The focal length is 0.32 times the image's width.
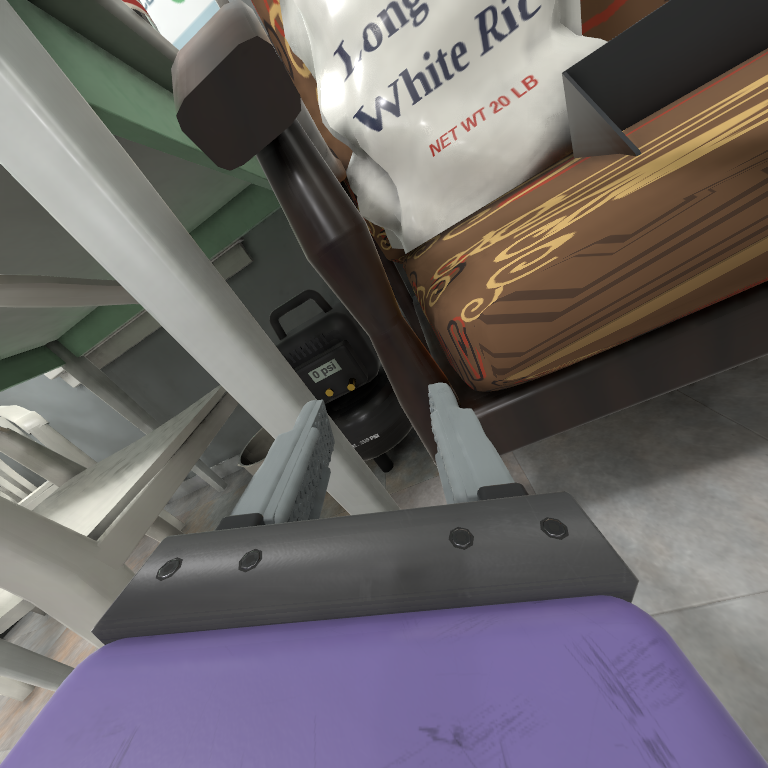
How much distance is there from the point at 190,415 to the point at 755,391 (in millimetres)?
937

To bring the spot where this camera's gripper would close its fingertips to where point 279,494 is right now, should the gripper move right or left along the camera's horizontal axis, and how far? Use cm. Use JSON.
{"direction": "left", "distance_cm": 3.0}

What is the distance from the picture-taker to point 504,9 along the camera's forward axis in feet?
1.04

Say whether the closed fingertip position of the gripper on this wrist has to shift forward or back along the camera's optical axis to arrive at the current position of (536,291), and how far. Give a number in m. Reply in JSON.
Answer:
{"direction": "forward", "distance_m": 0.053}

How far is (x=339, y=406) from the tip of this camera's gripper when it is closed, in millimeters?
548

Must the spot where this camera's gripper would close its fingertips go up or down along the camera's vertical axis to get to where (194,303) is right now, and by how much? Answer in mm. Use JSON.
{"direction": "up", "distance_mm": 75}

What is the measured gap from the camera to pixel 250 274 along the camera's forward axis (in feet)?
2.83

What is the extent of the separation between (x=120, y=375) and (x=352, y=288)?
4.090ft

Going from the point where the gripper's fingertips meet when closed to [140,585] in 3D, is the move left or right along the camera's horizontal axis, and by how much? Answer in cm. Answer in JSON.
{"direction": "left", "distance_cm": 4.7}

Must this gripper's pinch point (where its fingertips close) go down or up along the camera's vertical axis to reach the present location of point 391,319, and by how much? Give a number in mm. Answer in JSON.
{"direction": "up", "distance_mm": 72}

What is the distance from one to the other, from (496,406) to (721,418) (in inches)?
18.06

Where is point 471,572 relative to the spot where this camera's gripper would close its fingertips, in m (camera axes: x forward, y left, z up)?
(-0.103, -0.018, -0.016)

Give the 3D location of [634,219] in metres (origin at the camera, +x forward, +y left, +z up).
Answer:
(0.183, -0.164, 0.107)

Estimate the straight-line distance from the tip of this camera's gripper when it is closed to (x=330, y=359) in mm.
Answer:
464

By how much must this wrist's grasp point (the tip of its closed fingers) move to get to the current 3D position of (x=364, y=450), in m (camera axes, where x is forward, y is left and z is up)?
(0.525, 0.045, -0.144)

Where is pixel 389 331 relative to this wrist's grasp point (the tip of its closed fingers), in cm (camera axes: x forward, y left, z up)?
(9.2, -0.7, 6.2)

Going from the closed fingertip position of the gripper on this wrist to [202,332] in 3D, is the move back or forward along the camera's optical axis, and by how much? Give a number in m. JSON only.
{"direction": "forward", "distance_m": 0.062}

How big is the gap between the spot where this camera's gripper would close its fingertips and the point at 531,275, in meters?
0.15

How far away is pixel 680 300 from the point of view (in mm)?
208

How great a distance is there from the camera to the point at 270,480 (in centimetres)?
9.4
